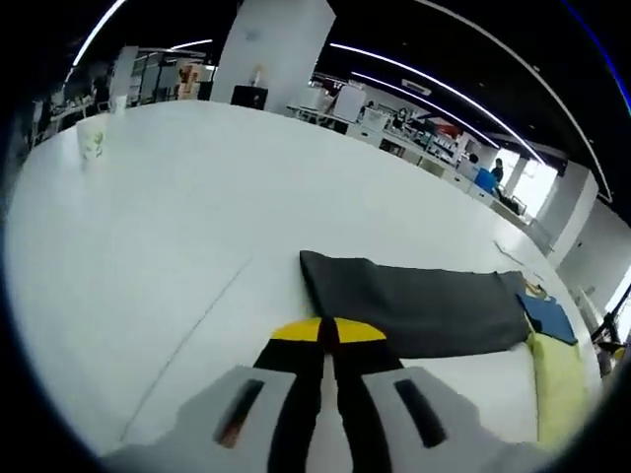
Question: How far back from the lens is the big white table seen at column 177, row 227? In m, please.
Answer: I'd say 0.177 metres.

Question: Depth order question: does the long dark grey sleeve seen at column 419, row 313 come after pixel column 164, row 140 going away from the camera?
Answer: nope

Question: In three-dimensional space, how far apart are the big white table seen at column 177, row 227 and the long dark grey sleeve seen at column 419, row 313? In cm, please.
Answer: approx 24.7 centimetres

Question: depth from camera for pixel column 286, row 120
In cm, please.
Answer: I'd say 86.5 centimetres.

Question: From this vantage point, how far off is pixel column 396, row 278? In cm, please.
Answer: I'd estimate 18.4 centimetres.

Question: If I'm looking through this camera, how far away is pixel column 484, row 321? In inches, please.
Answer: 6.2 inches from the camera.

